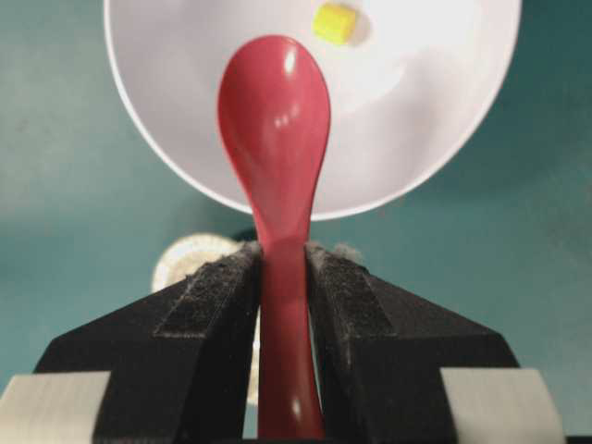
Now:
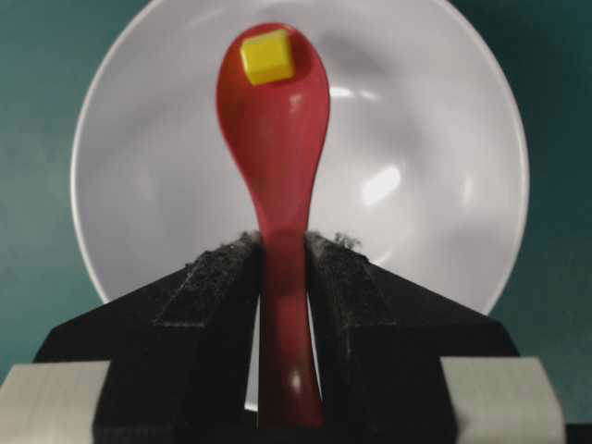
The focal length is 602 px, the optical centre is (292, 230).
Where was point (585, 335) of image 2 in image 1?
[583, 108]
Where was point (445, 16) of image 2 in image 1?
out of view
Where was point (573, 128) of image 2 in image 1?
out of view
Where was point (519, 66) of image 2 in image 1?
out of view
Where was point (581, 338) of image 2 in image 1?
[579, 111]
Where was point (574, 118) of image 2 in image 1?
out of view
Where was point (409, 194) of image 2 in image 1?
out of view
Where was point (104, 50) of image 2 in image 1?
out of view
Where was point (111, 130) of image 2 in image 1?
out of view
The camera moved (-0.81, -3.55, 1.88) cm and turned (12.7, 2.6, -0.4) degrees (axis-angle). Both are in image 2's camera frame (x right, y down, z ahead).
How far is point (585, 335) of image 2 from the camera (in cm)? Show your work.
Match in image 1: (583, 108)
Lens distortion: small
Without the rotation = (583, 108) rotated by (-12.7, -2.6, 0.4) degrees = (545, 246)
Disparity in y = 246 - 335 = -89 px
Pixels from centre = 246 - 230 = 16 px
Depth = (focal length × move down - pixels from centre × move ahead) / disparity = (602 × (-3.55) - 16 × 1.88) / (-89) = (-2137.1 - 30.08) / (-89) = -2167.18 / (-89) = 24.4 cm
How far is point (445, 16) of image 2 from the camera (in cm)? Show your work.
Match in image 1: out of view, so can't triangulate
Estimated depth ≈ 18.1 cm
